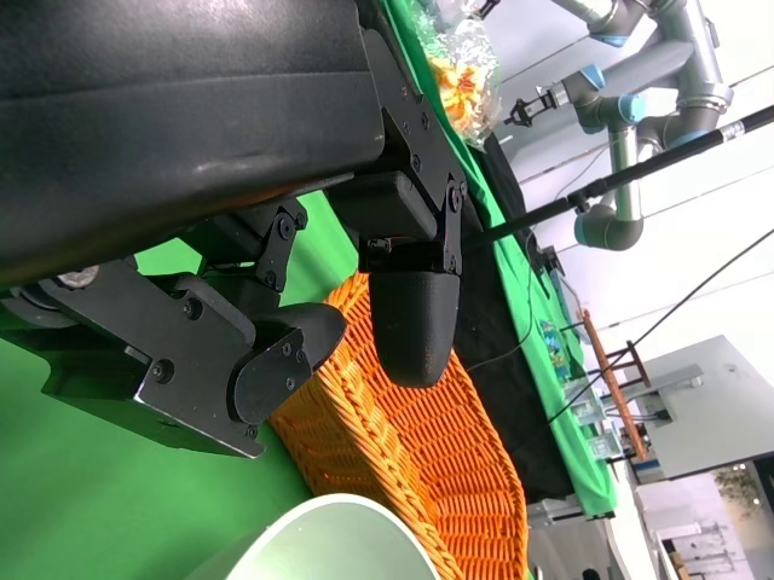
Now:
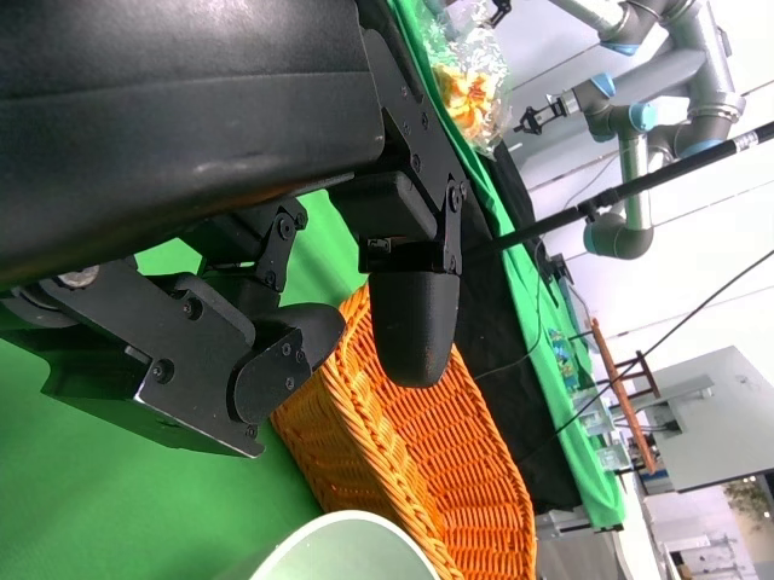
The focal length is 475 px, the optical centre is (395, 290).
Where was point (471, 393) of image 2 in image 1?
[461, 381]
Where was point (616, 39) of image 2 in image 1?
[605, 30]
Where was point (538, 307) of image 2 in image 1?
[530, 298]
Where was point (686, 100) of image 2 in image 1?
[674, 92]
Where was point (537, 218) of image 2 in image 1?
[528, 209]
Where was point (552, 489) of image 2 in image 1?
[544, 479]
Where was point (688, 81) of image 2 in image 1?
[677, 72]
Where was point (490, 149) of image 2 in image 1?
[480, 141]
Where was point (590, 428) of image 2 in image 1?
[582, 417]
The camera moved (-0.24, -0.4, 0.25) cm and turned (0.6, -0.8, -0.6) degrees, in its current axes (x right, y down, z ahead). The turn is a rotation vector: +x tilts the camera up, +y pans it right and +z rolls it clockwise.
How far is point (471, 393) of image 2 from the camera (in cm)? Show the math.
Match in image 1: (461, 381)
Lens distortion: small
Corrected for the turn = (461, 381) rotated by (-0.6, 0.8, 0.6) degrees = (467, 387)
Shift in y = 387 − 393 = -6 px, too small to triangulate
Estimated depth ≈ 45.6 cm
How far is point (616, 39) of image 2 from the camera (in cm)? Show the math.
Match in image 1: (605, 30)
Lens distortion: small
Corrected for the turn = (605, 30) rotated by (-0.6, 0.8, 0.6) degrees = (614, 37)
Shift in x = 614 − 616 = -2 px, too small to triangulate
Estimated depth ≈ 121.9 cm
